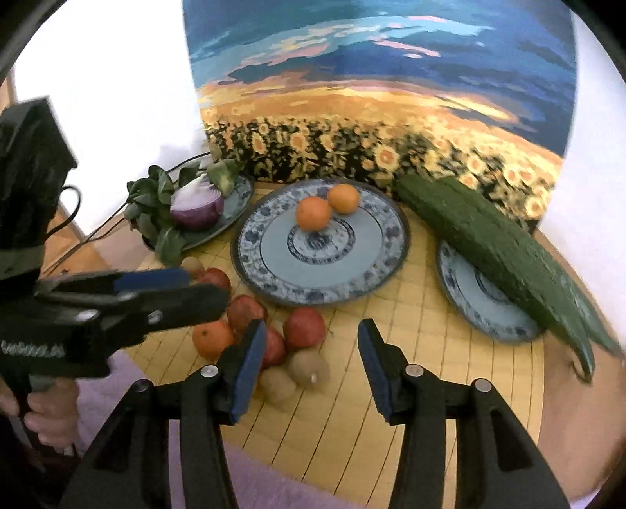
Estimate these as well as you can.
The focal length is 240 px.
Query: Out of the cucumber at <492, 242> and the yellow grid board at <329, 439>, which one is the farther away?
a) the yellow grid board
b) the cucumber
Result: b) the cucumber
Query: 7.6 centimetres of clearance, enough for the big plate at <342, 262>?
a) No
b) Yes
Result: a) No
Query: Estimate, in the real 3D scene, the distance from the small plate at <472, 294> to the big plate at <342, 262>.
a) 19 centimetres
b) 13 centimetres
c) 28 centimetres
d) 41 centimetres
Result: b) 13 centimetres
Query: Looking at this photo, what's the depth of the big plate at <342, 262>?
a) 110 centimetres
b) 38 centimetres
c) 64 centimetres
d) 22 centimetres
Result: d) 22 centimetres
